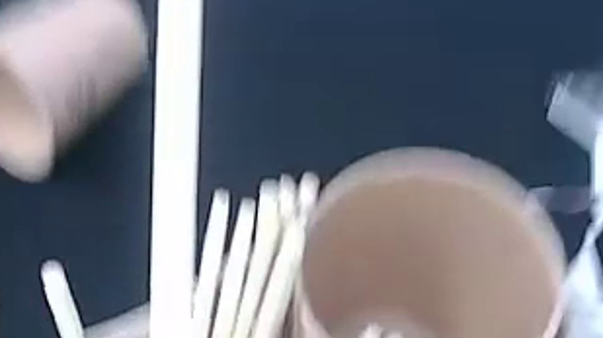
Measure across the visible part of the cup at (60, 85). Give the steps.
Physical size ≈ 7.9 cm
Edges: (27, 1), (80, 135)
Size in the image = sqrt((80 - 27)^2 + (135 - 1)^2) = 144 px
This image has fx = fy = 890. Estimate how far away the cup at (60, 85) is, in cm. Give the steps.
Depth = focal length * physical size / size in the image = 890 * 7.9 / 144 = 48.8 cm
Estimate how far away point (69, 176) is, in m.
0.486
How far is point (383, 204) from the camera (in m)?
0.288
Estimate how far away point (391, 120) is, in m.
0.512
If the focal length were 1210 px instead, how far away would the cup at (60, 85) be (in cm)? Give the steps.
Depth = focal length * physical size / size in the image = 1210 * 7.9 / 144 = 66.4 cm
